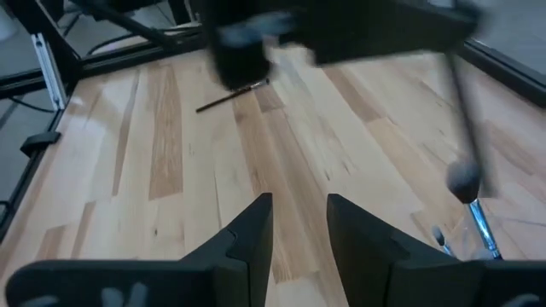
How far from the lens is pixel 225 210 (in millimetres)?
324

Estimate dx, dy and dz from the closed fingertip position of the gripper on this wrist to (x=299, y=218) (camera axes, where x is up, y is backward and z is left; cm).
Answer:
(-5.1, -19.5, -1.7)

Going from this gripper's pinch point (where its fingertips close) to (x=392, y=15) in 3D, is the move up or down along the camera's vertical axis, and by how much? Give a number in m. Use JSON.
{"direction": "up", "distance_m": 0.079}

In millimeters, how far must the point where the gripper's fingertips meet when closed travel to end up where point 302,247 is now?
188

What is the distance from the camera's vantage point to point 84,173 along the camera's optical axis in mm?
399

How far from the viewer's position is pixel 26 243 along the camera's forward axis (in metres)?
0.329

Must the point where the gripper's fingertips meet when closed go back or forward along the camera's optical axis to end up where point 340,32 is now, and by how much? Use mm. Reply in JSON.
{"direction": "forward", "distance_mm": 30}

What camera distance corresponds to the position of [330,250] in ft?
0.904

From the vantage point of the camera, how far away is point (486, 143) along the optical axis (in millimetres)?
337

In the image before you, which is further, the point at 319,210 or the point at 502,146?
the point at 502,146

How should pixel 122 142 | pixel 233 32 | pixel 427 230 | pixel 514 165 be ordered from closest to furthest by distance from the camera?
pixel 233 32 → pixel 427 230 → pixel 514 165 → pixel 122 142

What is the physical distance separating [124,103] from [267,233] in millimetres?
523

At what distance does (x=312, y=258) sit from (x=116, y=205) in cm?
25.3

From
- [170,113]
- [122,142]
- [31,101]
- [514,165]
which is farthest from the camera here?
[31,101]

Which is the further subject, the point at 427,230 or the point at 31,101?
the point at 31,101

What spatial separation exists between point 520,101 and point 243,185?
397mm

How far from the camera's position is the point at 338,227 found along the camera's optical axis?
90 mm

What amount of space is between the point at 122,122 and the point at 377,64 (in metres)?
0.455

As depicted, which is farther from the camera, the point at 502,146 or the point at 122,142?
the point at 122,142

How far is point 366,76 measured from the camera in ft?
1.532

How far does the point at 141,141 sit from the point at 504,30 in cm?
266.4

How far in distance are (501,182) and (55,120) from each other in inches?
27.18

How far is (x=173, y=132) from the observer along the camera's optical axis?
0.434 m

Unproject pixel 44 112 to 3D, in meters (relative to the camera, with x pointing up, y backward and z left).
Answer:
(0.083, -0.531, 0.444)

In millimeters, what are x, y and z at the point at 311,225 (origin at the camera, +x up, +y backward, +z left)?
(-75, -296, -41)

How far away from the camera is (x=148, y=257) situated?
296 millimetres

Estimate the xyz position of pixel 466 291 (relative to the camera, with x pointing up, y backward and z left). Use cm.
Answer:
(-1.9, -3.9, -2.7)
